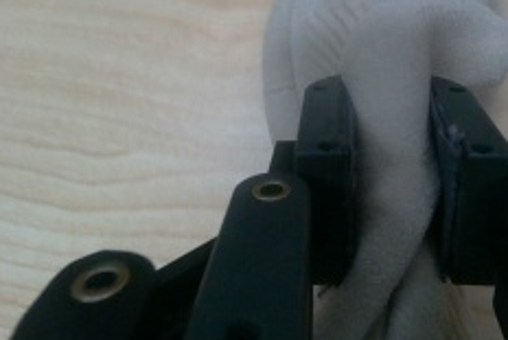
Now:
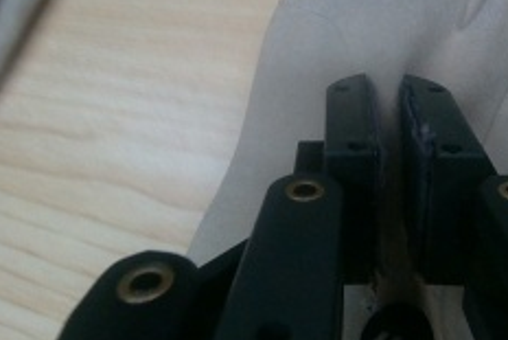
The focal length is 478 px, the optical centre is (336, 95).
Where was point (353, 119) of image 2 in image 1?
on the gripper
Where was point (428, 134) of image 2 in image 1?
on the gripper
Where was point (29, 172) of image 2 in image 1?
out of view
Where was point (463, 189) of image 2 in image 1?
on the gripper
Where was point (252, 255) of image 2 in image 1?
on the gripper
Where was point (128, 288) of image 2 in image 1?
on the gripper
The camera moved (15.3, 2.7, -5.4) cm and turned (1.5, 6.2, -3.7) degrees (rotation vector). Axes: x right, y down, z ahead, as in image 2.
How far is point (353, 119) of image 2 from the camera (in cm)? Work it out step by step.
Same point in image 1: it moves with the camera, so can't triangulate
Depth: about 8.6 cm
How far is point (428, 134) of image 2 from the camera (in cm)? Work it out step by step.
Same point in image 1: it moves with the camera, so can't triangulate
Depth: about 8.1 cm
